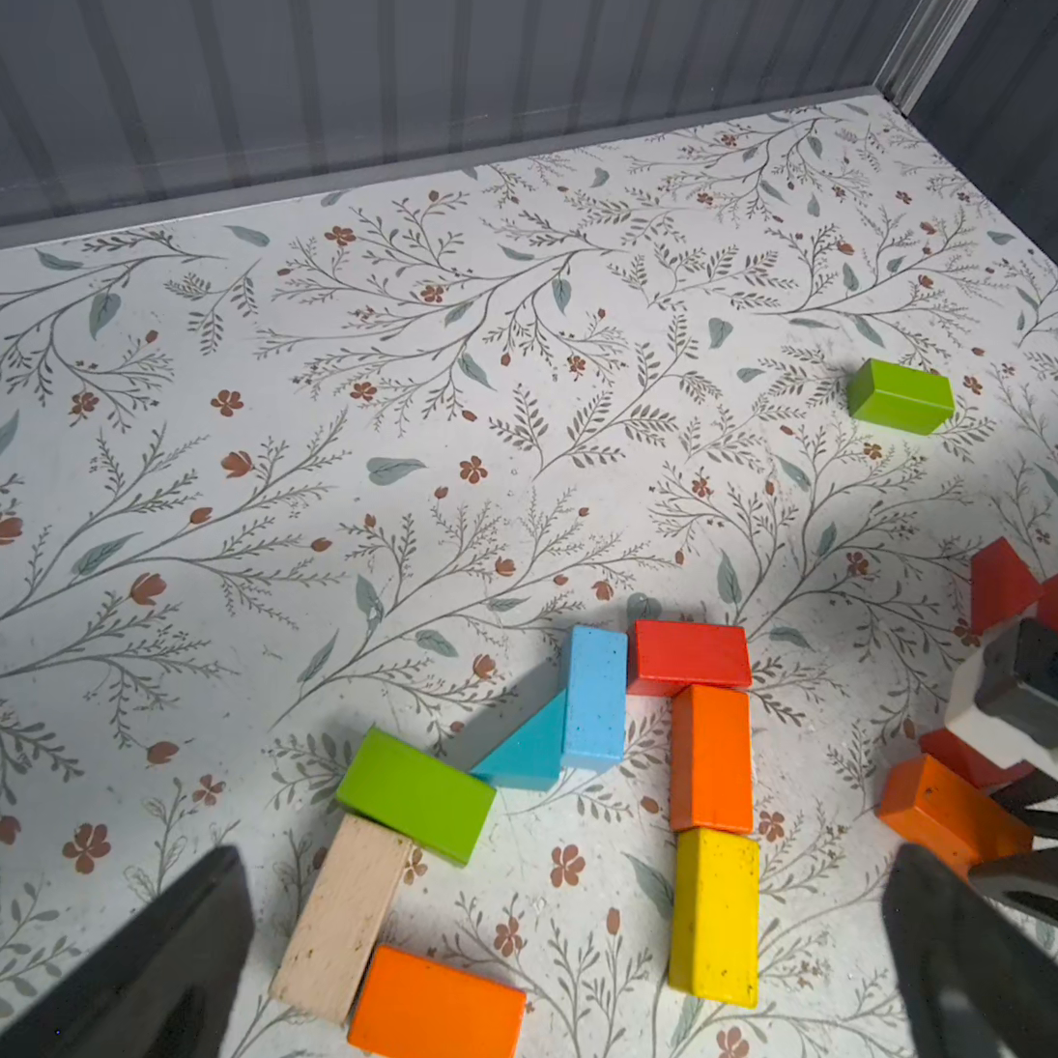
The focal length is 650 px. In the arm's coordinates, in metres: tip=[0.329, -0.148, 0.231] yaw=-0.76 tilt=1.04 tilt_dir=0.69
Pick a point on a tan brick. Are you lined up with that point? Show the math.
Tan brick: pixel (345, 918)
Going straight down, the gripper lands at: (467, 921)
Error right in the picture ≈ -0.047 m
Error up in the picture ≈ 0.000 m
Picture right, in the arm's axes = (cos(yaw), sin(yaw)) = (cos(-0.76), sin(-0.76)) = (0.725, -0.689)
Picture up, in the arm's axes = (-sin(yaw), cos(yaw)) = (0.689, 0.725)
Move = error right × picture right + error up × picture up = -0.047 × (0.725, -0.689) + 0.000 × (0.689, 0.725) = (-0.034, 0.032) m
New position = tip + move = (0.329, -0.148) + (-0.034, 0.032) = (0.295, -0.116) m
Length of the move = √((-0.034)² + 0.032²) = 0.047 m
Lined up (within 0.02 m)? 0.047 ≥ 0.02, so no
